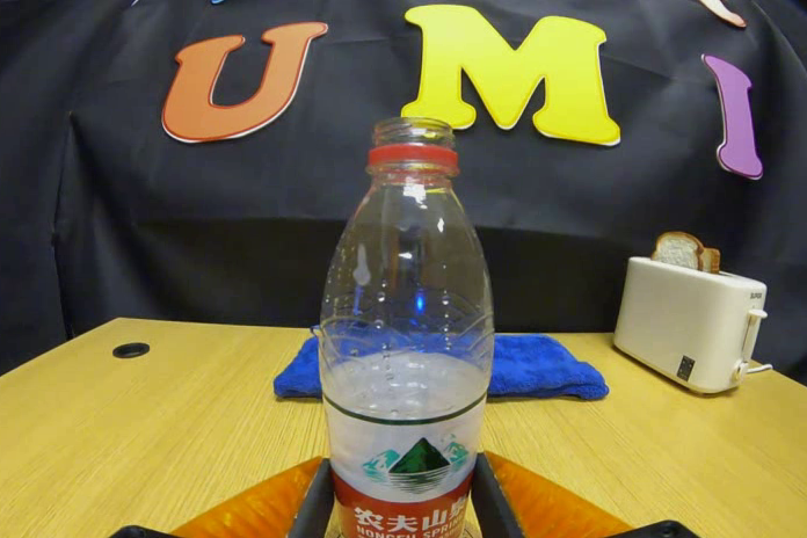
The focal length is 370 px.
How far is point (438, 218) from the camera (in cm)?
10.0
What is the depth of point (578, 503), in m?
0.095
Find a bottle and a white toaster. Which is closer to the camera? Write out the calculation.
Bottle: pixel (406, 298), depth ≈ 9.6 cm
White toaster: pixel (690, 319), depth ≈ 33.9 cm
Depths: 9.6 < 33.9
Closer: bottle
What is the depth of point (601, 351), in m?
0.472
